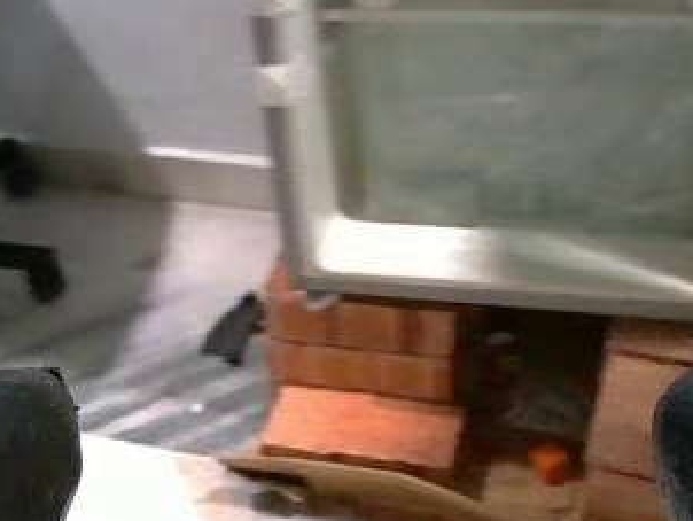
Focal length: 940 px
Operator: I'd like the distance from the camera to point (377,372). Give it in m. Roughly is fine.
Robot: 1.00 m
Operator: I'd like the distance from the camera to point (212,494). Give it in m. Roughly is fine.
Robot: 1.01 m
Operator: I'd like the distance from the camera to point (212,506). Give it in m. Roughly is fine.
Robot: 1.00 m
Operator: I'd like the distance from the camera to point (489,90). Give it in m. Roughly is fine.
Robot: 0.87 m
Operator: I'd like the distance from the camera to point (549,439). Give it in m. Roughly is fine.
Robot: 1.02 m
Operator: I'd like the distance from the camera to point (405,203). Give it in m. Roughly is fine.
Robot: 0.95 m
